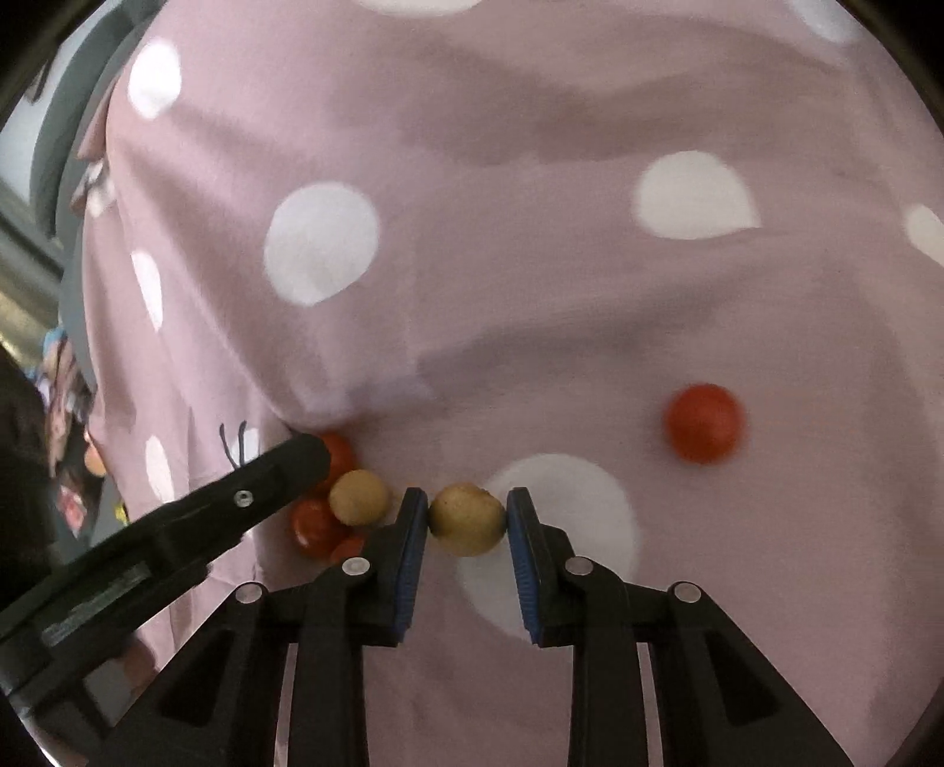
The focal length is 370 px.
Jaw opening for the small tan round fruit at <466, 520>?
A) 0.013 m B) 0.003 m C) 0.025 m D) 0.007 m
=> C
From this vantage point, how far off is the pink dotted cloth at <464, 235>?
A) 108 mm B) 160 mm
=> B
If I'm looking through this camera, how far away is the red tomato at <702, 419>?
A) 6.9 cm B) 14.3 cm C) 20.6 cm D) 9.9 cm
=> D
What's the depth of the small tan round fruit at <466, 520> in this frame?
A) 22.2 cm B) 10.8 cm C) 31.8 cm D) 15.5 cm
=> B
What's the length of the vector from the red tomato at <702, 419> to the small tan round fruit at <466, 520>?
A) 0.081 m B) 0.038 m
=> A
